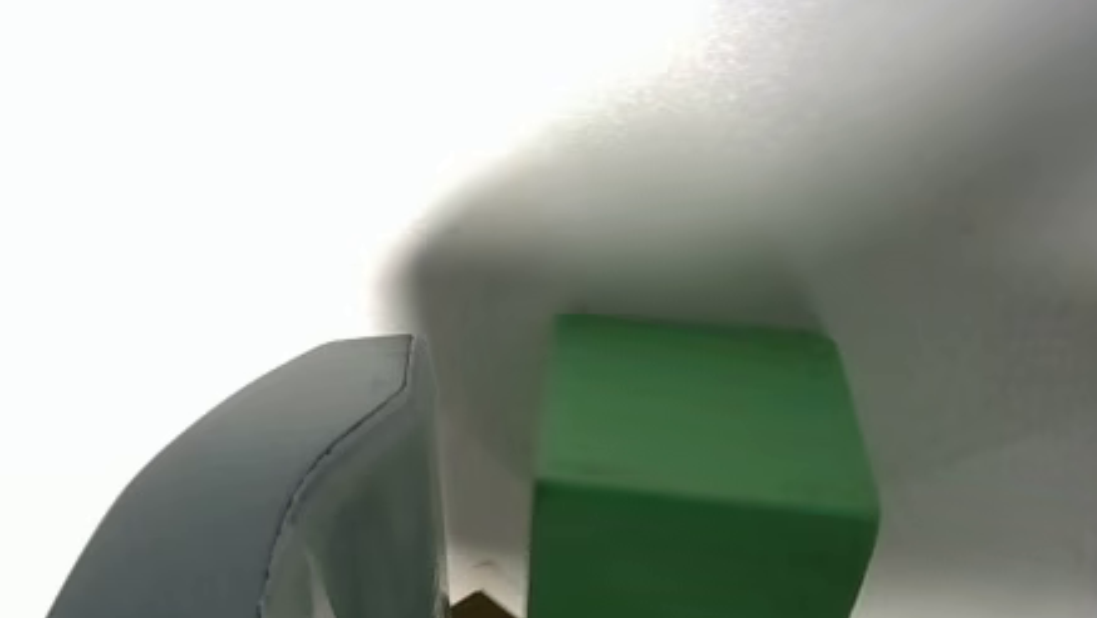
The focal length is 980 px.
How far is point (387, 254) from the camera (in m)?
0.146
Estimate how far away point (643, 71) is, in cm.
12.3
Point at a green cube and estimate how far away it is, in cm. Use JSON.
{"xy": [704, 496], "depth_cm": 11.5}
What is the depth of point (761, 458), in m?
0.120
